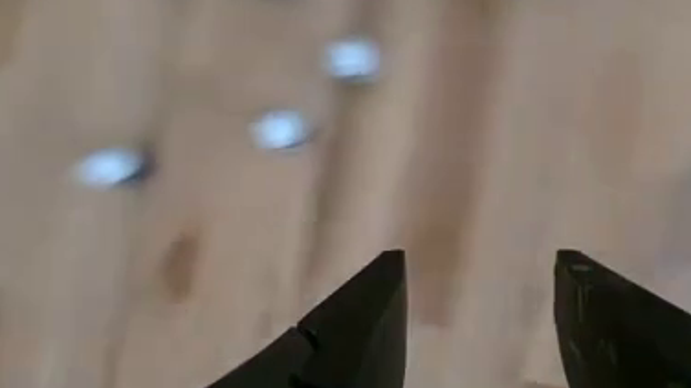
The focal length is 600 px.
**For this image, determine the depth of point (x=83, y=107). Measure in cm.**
35.2 centimeters

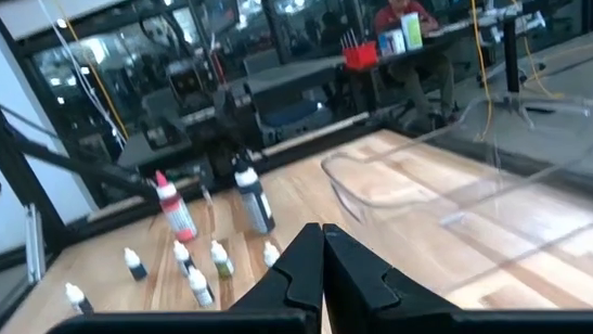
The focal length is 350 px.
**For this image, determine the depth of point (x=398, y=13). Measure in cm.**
290.6 centimeters

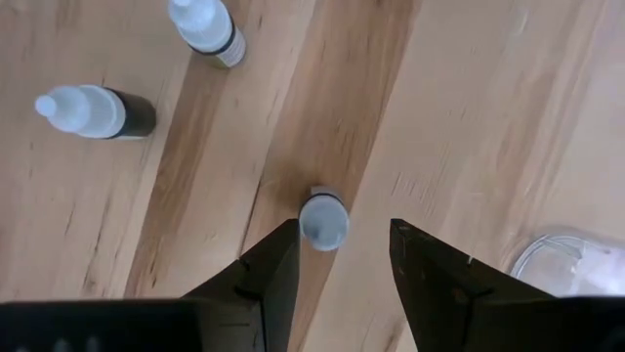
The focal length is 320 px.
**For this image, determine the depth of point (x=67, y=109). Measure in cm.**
9.5 centimeters

